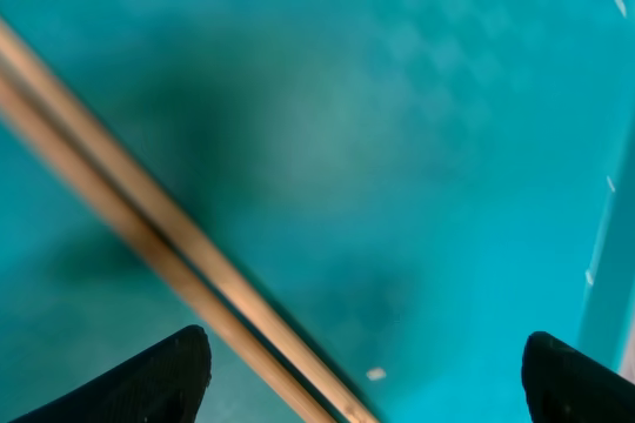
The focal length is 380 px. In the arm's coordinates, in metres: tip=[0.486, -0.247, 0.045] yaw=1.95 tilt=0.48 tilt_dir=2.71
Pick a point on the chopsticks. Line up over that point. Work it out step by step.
Chopsticks: pixel (131, 235)
Going straight down, the gripper lands at: (320, 289)
Offset right in the picture ~ -0.059 m
Offset up in the picture ~ 0.022 m
Picture right, in the arm's axes = (cos(yaw), sin(yaw)) = (cos(1.95), sin(1.95)) = (-0.370, 0.929)
Picture up, in the arm's axes = (-sin(yaw), cos(yaw)) = (-0.929, -0.370)
Move = offset right * picture right + offset up * picture up = -0.059 * (-0.370, 0.929) + 0.022 * (-0.929, -0.370) = (0.001, -0.063) m
Goal = tip + move = (0.486, -0.247) + (0.001, -0.063) = (0.487, -0.310) m
Distance to move = sqrt(0.001**2 + (-0.063)**2) = 0.063 m
Lined up already (within 0.02 m)? 0.063 >= 0.02, so no
